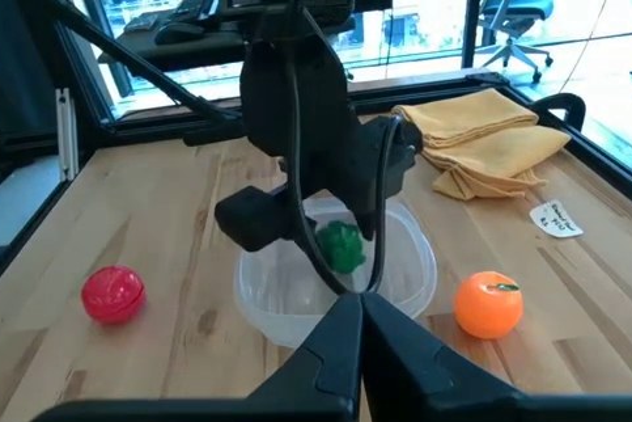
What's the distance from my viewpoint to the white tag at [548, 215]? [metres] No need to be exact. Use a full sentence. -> The estimated depth of the white tag at [548, 215] from the camera is 0.47 metres.
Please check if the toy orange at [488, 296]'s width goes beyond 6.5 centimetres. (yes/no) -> no
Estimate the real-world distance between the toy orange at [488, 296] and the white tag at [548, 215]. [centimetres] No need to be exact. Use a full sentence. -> A straight line from the toy orange at [488, 296] to the white tag at [548, 215] would be 21 centimetres long.
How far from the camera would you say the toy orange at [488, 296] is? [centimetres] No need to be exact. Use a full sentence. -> Along the camera's viewing axis, the toy orange at [488, 296] is 33 centimetres out.
